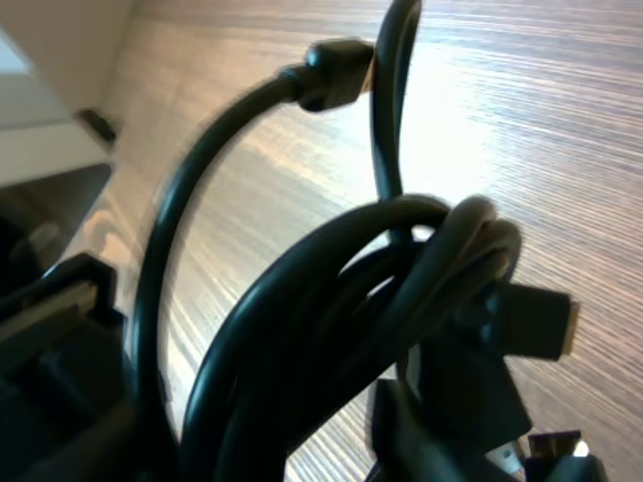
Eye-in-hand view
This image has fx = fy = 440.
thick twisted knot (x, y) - column 307, row 322
